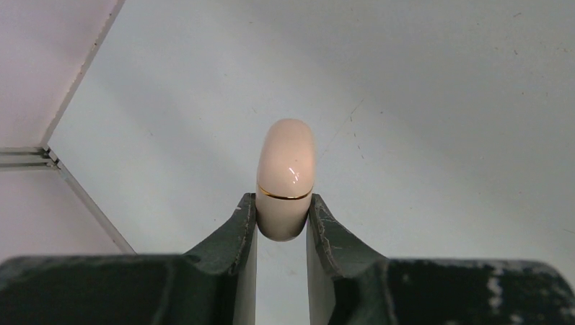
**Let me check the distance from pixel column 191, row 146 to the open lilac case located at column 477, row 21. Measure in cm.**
Not in view.

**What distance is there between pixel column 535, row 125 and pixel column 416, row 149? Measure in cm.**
Approximately 11.3cm.

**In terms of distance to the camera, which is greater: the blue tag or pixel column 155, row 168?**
No blue tag in this image.

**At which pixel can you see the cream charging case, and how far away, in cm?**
column 286, row 156, 11.9cm

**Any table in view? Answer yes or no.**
Yes.

